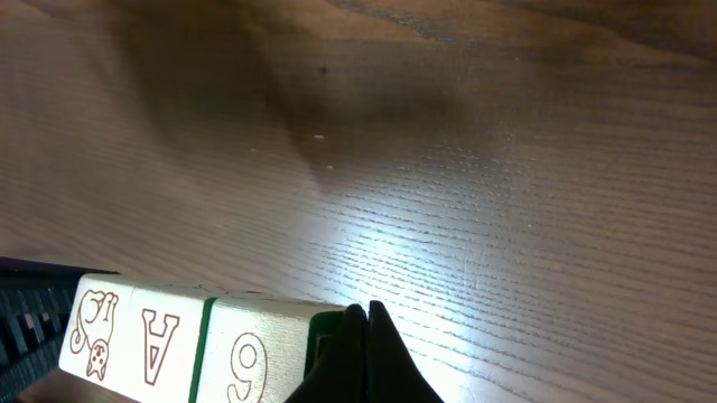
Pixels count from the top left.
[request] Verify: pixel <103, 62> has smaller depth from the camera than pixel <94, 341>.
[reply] no
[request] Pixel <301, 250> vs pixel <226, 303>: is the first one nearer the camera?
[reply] no
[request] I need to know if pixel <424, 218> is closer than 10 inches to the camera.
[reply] yes
